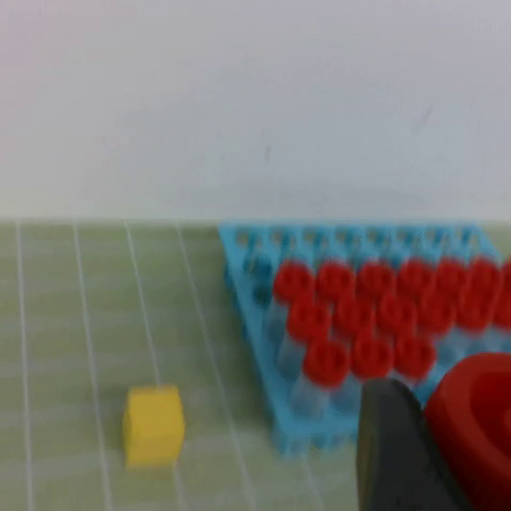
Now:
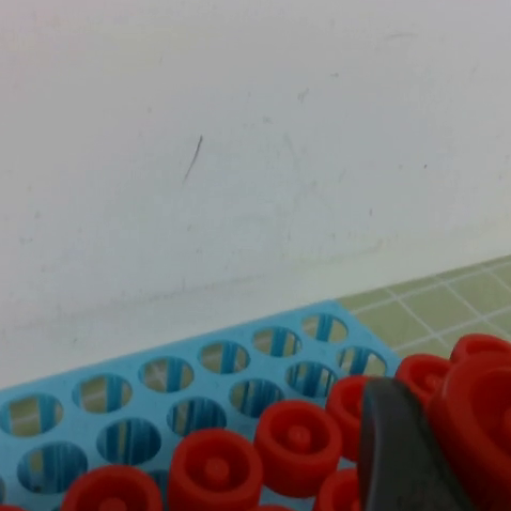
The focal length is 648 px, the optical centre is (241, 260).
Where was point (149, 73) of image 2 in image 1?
[415, 81]
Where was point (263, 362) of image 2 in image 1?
[429, 248]
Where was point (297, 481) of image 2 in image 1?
[449, 291]
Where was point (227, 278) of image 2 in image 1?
[413, 197]
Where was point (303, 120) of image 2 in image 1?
[489, 117]
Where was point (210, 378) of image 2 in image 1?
[400, 248]
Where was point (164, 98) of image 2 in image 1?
[418, 94]
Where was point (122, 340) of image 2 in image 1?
[345, 217]
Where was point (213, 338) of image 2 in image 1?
[403, 228]
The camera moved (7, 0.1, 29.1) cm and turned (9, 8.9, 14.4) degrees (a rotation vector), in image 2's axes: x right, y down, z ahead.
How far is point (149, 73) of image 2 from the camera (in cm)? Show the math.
Match in image 1: (415, 81)
Lens distortion: small
With the camera's turn undone = (415, 81) rotated by (-9, -8.9, -14.4) degrees = (273, 166)
Shift in x = 273 - 149 = 124 px
Pixels from centre = 273 - 241 = 32 px
Depth = (focal length * move right - pixels from centre * move ahead) / shift = (648 * 7 - 32 * 29.1) / 124 = (4536 - 931.2) / 124 = 3604.8 / 124 = 29.1 cm
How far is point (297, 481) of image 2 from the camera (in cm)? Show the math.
Match in image 1: (449, 291)
Lens distortion: small
With the camera's turn undone = (449, 291) rotated by (-9, -8.9, -14.4) degrees = (359, 351)
Shift in y = 351 - 481 = -130 px
Pixels from centre = 351 - 260 = 91 px
Depth = (focal length * move down - pixels from centre * move ahead) / shift = (648 * 0.1 - 91 * 29.1) / (-130) = (64.8 - 2648.1) / (-130) = -2583.3 / (-130) = 19.9 cm
